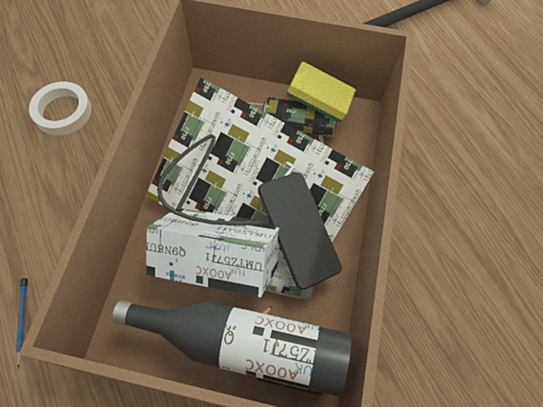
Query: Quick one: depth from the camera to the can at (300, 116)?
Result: 80.4 centimeters
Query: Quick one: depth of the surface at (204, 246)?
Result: 59.2 centimeters
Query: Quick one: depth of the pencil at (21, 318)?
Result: 69.3 centimeters
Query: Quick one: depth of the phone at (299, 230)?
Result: 66.0 centimeters
